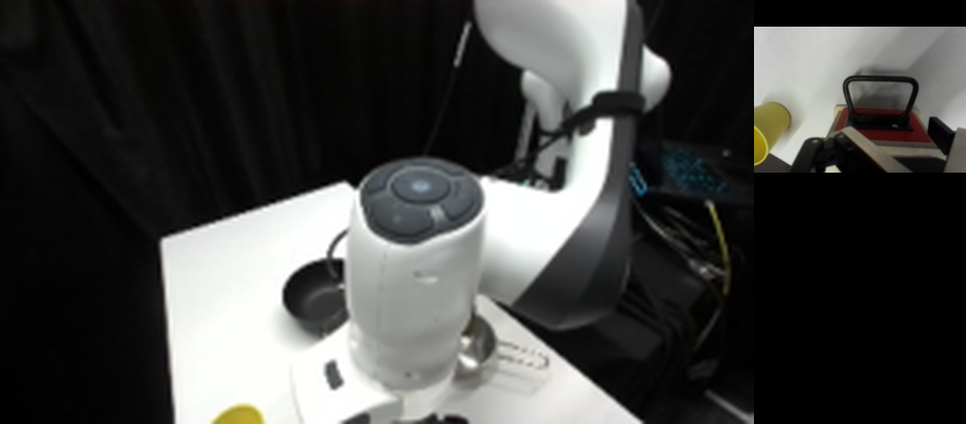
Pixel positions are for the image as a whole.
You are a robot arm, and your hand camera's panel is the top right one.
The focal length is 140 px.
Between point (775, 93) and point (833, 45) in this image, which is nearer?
point (833, 45)

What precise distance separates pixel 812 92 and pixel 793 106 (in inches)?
1.80

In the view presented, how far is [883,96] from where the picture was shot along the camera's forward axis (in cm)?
23.8

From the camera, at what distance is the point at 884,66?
22.0 cm

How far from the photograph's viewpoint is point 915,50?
0.683ft

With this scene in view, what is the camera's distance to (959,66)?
0.21m

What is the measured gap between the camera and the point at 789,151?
0.29 meters

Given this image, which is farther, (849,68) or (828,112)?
(828,112)

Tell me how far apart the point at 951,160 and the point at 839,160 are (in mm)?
75

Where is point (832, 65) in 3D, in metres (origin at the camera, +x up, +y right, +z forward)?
(0.066, -0.045, 0.225)

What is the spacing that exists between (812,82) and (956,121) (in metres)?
0.26

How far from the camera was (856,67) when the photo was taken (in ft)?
0.73

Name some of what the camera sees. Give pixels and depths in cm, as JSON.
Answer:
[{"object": "yellow cup", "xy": [756, 137], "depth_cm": 24.9}, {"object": "drawer", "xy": [878, 122], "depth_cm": 18.9}, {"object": "black loop handle", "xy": [880, 86], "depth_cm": 23.2}]

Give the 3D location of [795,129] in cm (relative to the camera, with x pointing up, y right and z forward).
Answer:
(-4.4, -12.4, 27.4)

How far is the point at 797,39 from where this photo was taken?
0.21m

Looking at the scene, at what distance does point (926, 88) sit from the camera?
0.750 feet

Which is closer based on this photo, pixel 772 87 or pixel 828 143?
pixel 828 143

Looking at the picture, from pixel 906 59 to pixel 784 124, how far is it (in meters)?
0.23
